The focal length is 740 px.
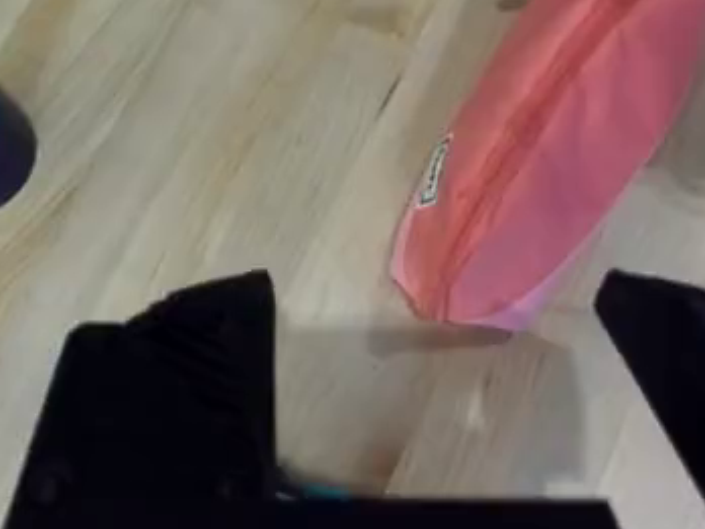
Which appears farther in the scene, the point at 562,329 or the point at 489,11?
the point at 489,11

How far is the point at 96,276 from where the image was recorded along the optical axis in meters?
0.40

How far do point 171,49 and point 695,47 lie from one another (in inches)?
11.13

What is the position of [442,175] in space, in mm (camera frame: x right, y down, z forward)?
(41, -42, 349)

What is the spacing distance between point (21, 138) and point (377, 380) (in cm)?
23.9

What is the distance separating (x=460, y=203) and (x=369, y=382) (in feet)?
0.39

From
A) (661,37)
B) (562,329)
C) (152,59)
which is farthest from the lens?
(152,59)

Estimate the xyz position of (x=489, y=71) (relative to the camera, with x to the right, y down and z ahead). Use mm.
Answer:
(66, -94, 366)

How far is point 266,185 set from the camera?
41.5 cm

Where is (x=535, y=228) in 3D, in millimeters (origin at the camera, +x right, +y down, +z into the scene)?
(83, -17, 350)

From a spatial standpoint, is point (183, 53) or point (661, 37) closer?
point (661, 37)

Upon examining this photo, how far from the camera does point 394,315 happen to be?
0.40 meters

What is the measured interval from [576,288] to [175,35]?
0.891 ft

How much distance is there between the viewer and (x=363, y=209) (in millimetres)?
413

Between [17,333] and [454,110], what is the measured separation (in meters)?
0.28

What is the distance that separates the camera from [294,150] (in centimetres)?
41.9

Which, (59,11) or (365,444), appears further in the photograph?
(59,11)

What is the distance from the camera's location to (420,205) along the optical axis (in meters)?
0.37

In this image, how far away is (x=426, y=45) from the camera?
0.43 meters

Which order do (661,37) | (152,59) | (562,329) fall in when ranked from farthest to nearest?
1. (152,59)
2. (562,329)
3. (661,37)

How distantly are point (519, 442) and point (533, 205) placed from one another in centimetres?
12.7

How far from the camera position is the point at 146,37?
43.3 cm

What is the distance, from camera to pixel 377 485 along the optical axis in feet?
1.26
